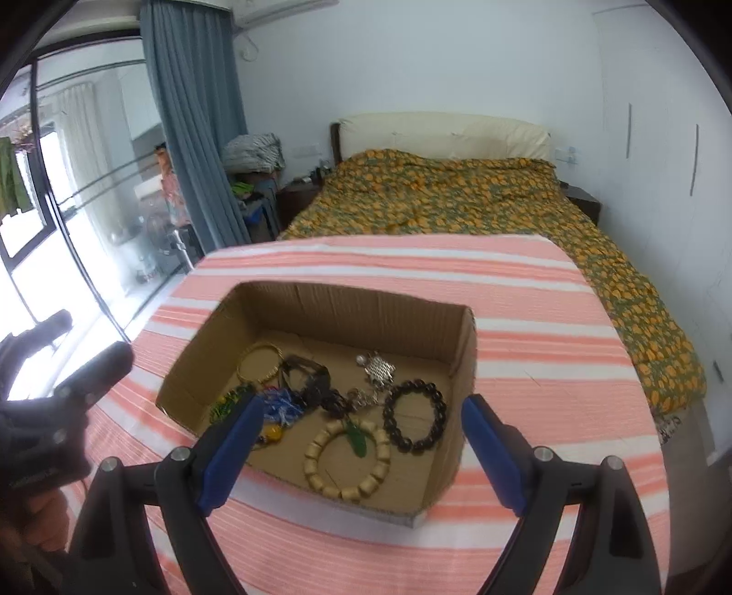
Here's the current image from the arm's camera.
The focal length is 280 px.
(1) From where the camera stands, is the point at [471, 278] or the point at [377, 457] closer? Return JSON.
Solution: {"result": "point at [377, 457]"}
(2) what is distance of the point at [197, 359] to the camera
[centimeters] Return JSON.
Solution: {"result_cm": 29.9}
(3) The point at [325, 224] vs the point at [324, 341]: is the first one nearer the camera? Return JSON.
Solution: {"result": false}
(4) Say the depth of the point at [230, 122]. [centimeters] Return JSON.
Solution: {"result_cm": 180.2}
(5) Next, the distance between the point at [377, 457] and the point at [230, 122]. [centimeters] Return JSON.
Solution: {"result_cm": 264.8}
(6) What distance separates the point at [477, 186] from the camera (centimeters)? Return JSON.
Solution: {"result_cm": 159.2}
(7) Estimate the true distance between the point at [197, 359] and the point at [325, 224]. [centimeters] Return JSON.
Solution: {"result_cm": 123.3}
